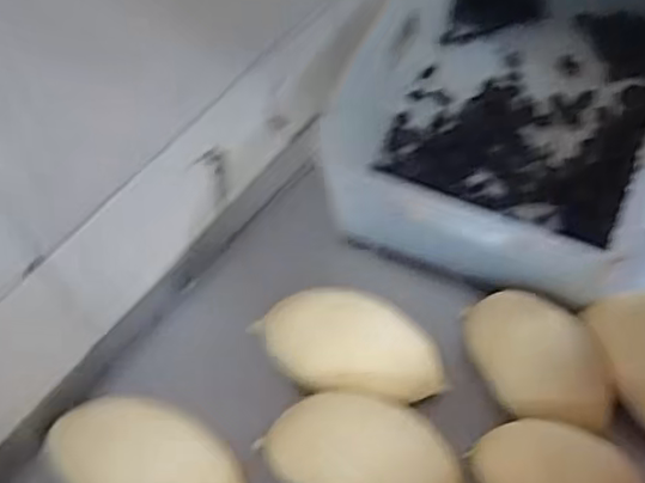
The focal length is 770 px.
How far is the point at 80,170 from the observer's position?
470mm

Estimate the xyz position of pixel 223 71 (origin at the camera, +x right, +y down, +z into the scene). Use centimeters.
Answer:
(-6.4, -11.4, 56.1)

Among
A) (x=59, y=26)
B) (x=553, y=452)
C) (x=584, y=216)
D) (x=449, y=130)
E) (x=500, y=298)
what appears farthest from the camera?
(x=449, y=130)

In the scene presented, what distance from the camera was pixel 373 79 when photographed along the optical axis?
0.705 metres

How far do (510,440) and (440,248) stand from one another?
0.477ft

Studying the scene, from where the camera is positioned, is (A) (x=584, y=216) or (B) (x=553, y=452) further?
(A) (x=584, y=216)

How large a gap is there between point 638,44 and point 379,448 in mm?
477

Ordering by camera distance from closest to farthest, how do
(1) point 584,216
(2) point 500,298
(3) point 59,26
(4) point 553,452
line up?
(3) point 59,26 < (4) point 553,452 < (2) point 500,298 < (1) point 584,216

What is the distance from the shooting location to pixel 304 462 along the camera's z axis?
49.3cm

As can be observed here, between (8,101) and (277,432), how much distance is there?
0.801ft

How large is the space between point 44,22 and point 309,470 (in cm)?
29.3

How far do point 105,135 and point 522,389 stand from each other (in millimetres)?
300

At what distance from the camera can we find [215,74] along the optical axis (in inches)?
21.86

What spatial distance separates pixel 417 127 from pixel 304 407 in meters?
0.292

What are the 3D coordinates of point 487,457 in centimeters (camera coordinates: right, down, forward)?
(11.3, 14.6, 49.8)

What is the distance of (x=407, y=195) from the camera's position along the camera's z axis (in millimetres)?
519

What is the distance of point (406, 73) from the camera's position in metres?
0.719

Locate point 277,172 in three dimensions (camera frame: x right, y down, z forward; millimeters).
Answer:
(-33, -53, 646)

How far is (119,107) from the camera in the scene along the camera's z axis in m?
0.476

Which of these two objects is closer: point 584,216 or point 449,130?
point 584,216

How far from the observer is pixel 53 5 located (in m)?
0.416

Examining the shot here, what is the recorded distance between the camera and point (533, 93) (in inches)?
27.80
